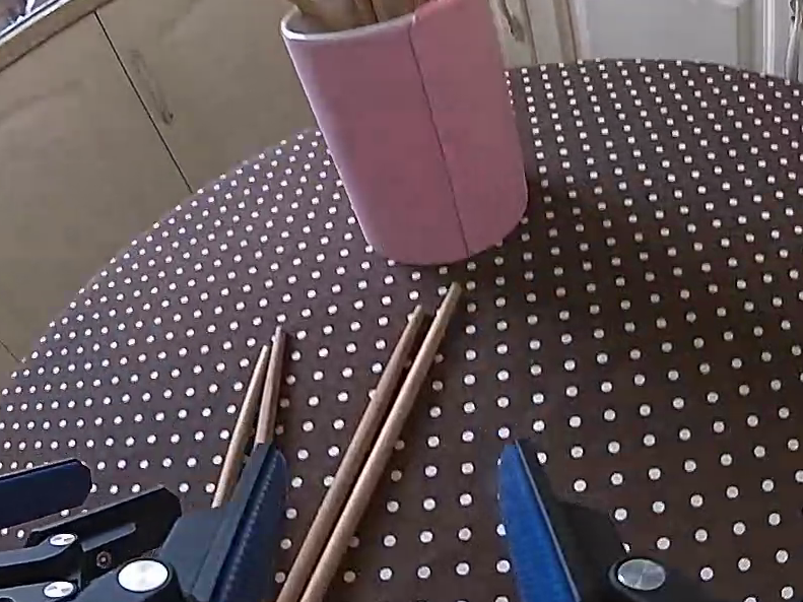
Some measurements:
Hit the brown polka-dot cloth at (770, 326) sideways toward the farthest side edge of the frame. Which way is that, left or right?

Left

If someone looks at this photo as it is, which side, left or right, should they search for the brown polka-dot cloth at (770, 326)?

Right

